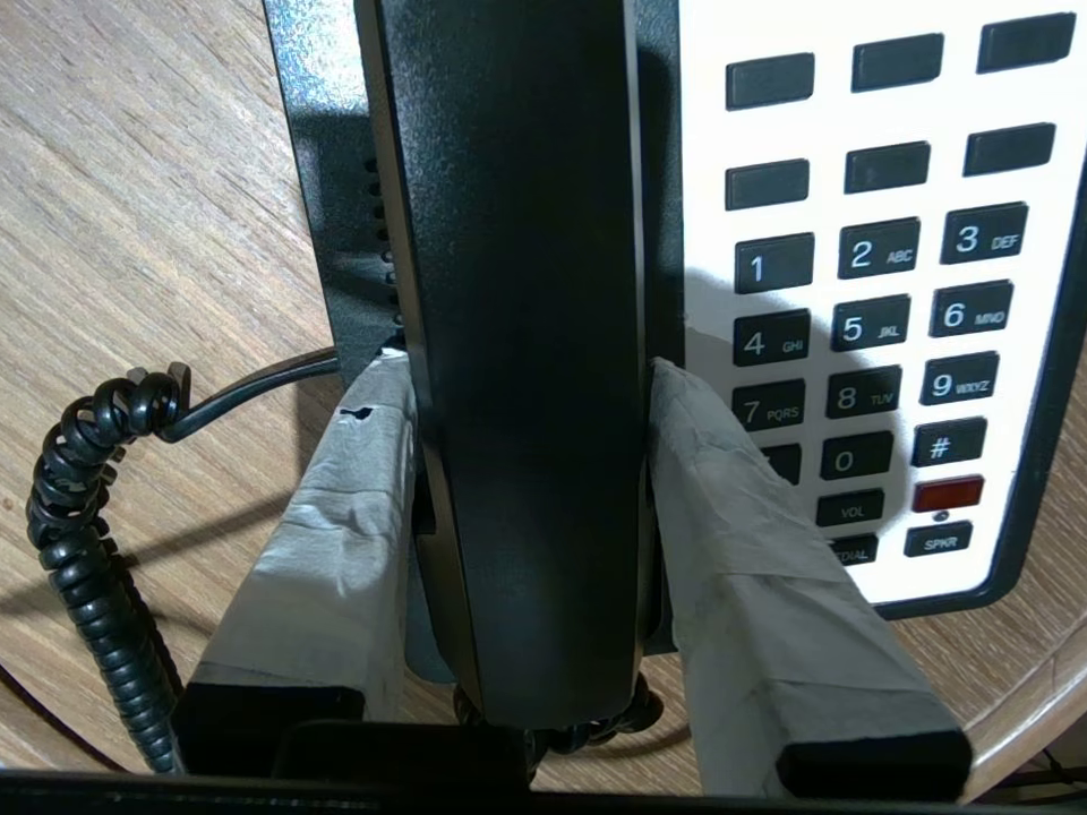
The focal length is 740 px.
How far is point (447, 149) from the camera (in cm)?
11.1
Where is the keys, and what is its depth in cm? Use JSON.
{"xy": [879, 318], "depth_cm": 13.4}
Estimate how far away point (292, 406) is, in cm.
20.0
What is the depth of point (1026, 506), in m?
0.158
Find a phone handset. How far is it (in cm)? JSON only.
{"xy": [516, 284], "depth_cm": 12.2}
